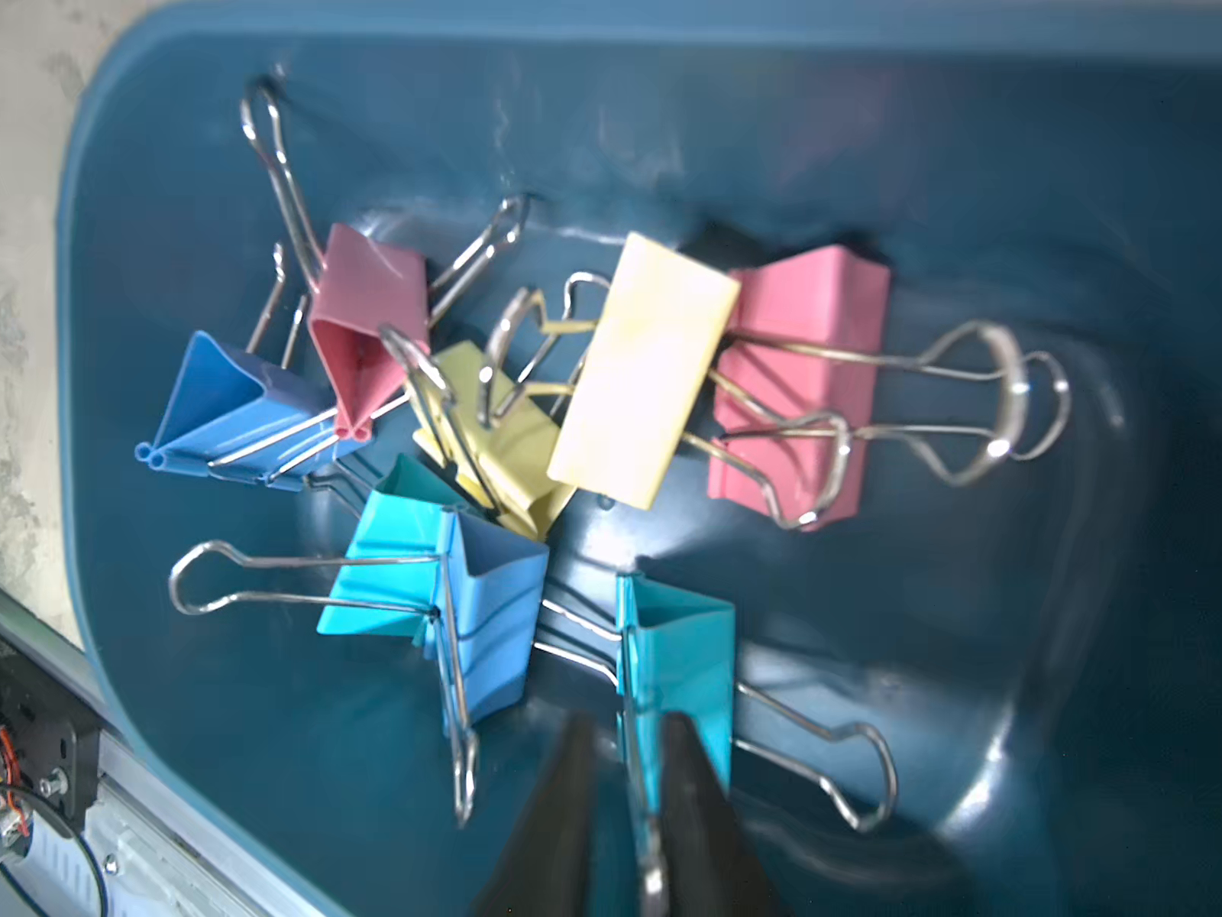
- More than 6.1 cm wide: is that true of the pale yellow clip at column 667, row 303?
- no
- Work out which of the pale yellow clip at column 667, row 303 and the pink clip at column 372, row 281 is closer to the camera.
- the pale yellow clip
